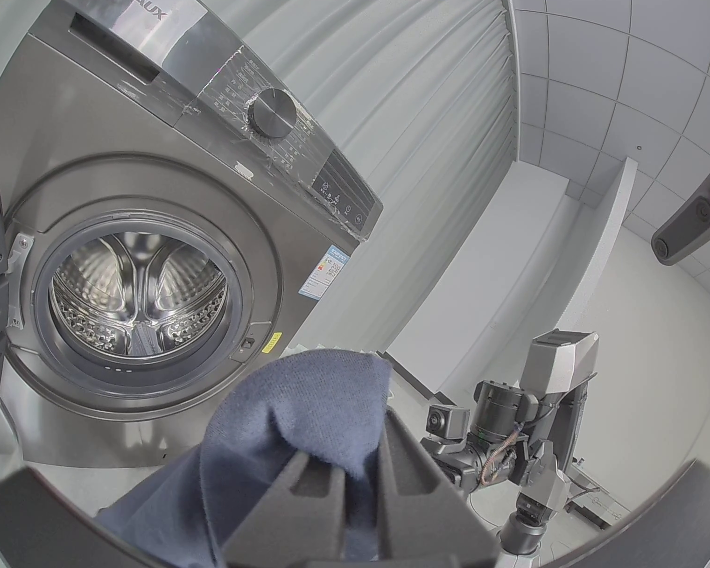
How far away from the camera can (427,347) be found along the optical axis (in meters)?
2.461

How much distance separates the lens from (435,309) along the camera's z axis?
250.9cm

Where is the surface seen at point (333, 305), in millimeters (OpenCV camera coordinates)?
(-133, 127, 1454)

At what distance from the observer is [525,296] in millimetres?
2273

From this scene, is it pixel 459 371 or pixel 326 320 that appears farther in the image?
pixel 459 371

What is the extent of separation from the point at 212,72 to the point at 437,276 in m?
2.516

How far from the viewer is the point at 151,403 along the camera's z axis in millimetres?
339

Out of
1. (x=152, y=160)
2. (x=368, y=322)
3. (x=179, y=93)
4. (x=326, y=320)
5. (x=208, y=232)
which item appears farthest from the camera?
(x=368, y=322)

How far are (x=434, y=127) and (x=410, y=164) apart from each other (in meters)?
0.281

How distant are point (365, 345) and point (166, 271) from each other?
5.951 ft

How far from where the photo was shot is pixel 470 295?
2.414 meters

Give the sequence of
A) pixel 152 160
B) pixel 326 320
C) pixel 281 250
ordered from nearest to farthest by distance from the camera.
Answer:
1. pixel 152 160
2. pixel 281 250
3. pixel 326 320

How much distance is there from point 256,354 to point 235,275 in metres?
0.197

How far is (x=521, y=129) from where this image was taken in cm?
205.9

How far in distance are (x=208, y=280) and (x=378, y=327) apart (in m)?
1.656

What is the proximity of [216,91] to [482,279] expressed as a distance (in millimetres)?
2680

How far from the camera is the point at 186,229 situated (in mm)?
263

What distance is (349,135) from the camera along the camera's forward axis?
2.990ft

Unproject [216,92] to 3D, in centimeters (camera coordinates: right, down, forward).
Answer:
(-14.6, -20.1, 18.9)

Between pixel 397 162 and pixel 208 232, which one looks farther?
pixel 397 162

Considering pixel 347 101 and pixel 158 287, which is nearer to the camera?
pixel 158 287

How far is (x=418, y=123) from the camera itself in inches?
43.87

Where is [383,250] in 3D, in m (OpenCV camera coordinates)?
(0.180, -0.214, 1.523)
